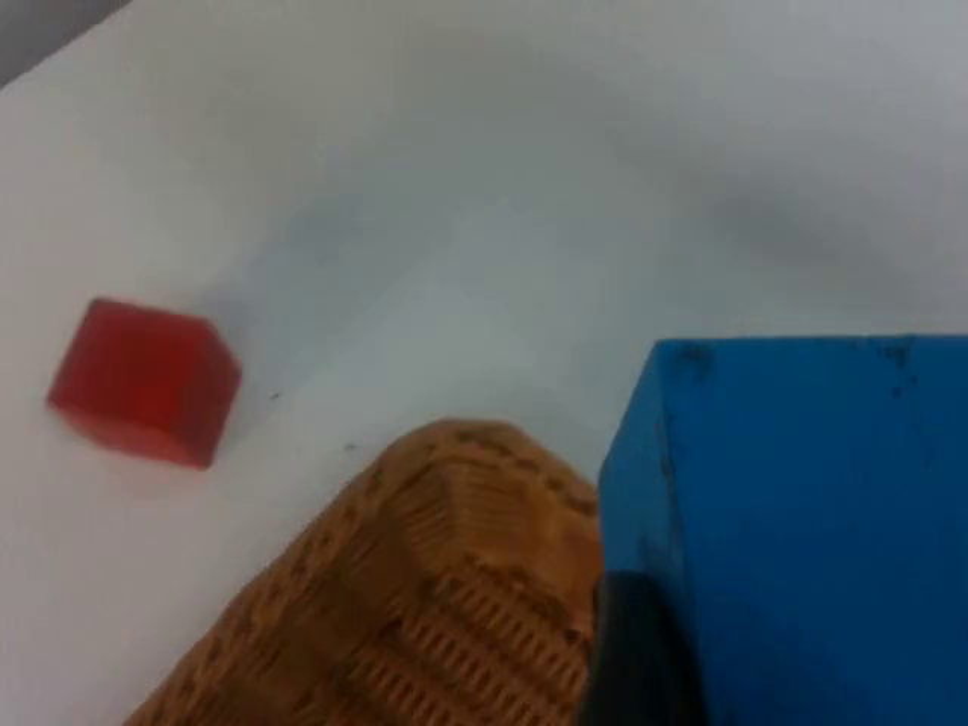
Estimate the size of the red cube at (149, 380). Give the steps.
Real size ≈ 6.6 cm
Opposite edges: (67, 353), (229, 408)
Size in pixels = sqrt((229 - 67)^2 + (408 - 353)^2) = 171 px
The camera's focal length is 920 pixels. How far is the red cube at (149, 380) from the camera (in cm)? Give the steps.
Depth = focal length * real size / size in pixels = 920 * 6.6 / 171 = 35.5 cm
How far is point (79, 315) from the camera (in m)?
0.415
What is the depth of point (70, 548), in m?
0.371
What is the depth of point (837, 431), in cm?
10.9
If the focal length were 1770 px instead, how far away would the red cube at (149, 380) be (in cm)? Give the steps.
Depth = focal length * real size / size in pixels = 1770 * 6.6 / 171 = 68.3 cm
